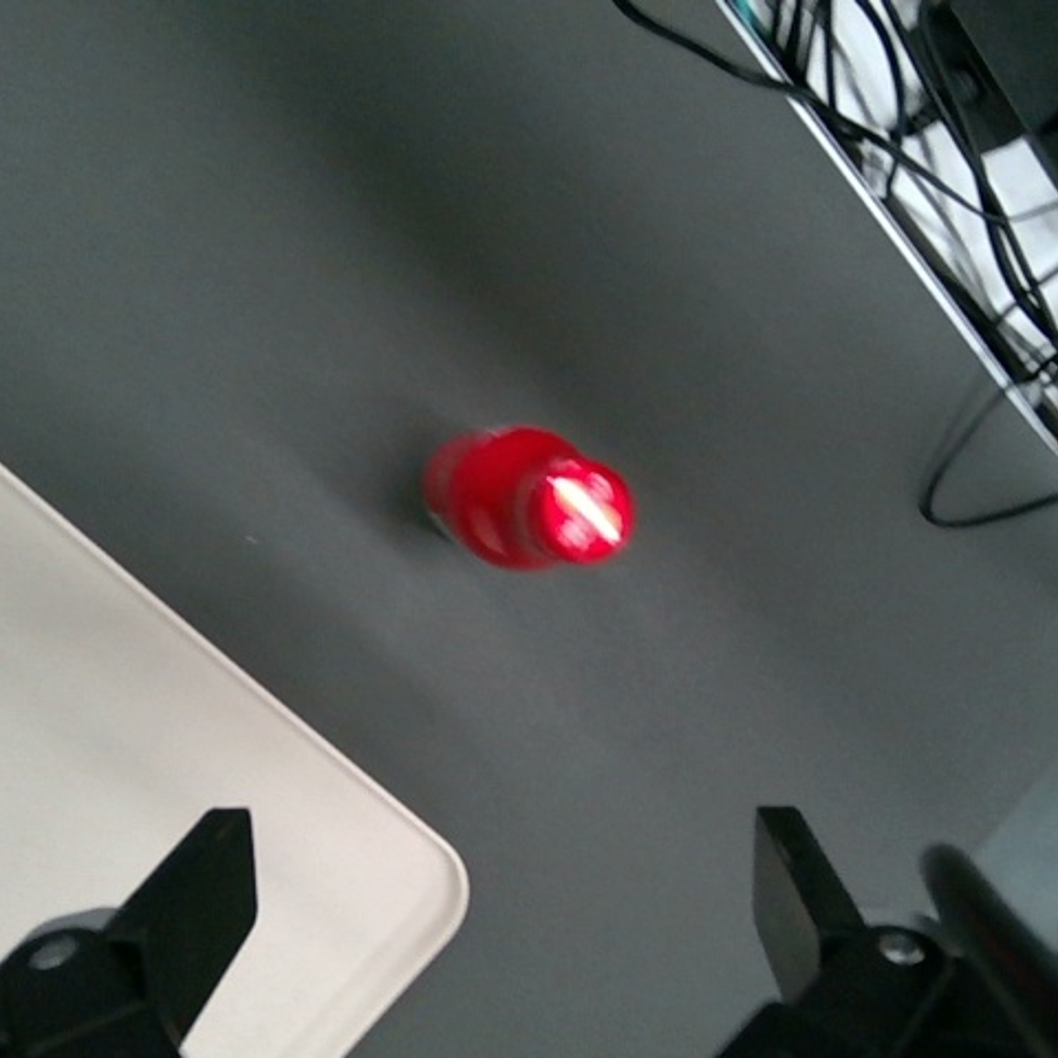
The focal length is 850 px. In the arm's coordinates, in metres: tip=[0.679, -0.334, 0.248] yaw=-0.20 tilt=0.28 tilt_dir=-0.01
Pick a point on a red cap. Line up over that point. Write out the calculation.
Red cap: pixel (585, 512)
Going straight down, the gripper lands at: (387, 608)
Offset right in the image ≈ 0.039 m
Offset up in the image ≈ 0.052 m
Image right, in the arm's axes = (cos(yaw), sin(yaw)) = (cos(-0.20), sin(-0.20)) = (0.980, -0.199)
Image up, in the arm's axes = (-sin(yaw), cos(yaw)) = (0.199, 0.980)
Move = offset right × image right + offset up × image up = 0.039 × (0.980, -0.199) + 0.052 × (0.199, 0.980) = (0.049, 0.043) m
Goal = tip + move = (0.679, -0.334) + (0.049, 0.043) = (0.728, -0.291) m
Distance to move = √(0.049² + 0.043²) = 0.065 m
Lined up before moving (within 0.02 m)? 0.065 ≥ 0.02, so no
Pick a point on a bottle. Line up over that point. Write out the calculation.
Bottle: pixel (516, 494)
Going straight down, the gripper lands at: (387, 608)
Offset right in the image ≈ 0.028 m
Offset up in the image ≈ 0.056 m
Image right, in the arm's axes = (cos(yaw), sin(yaw)) = (cos(-0.20), sin(-0.20)) = (0.980, -0.199)
Image up, in the arm's axes = (-sin(yaw), cos(yaw)) = (0.199, 0.980)
Move = offset right × image right + offset up × image up = 0.028 × (0.980, -0.199) + 0.056 × (0.199, 0.980) = (0.039, 0.049) m
Goal = tip + move = (0.679, -0.334) + (0.039, 0.049) = (0.718, -0.285) m
Distance to move = √(0.039² + 0.049²) = 0.063 m
Lined up before moving (within 0.02 m)? 0.063 ≥ 0.02, so no
